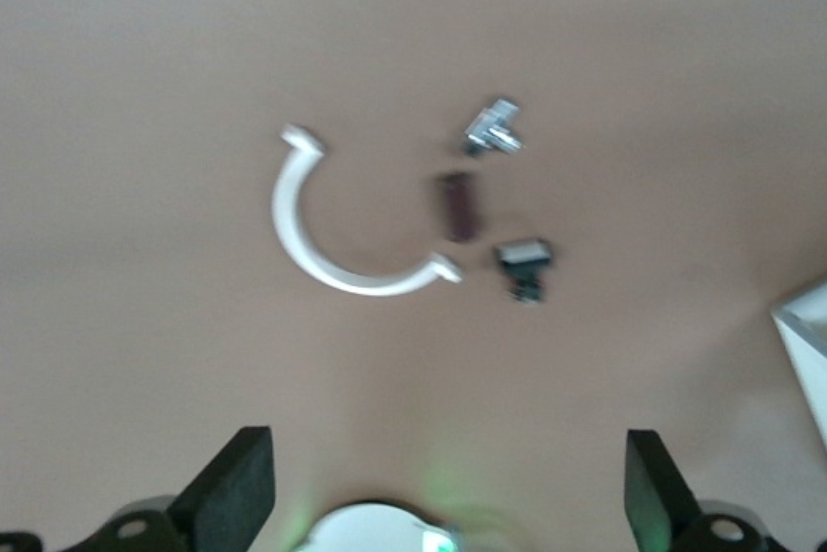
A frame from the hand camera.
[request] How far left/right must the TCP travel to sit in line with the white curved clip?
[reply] left by 0.145 meters
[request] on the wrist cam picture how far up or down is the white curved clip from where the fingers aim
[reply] up by 0.104 meters
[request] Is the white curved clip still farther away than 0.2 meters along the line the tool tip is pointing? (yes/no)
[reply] yes
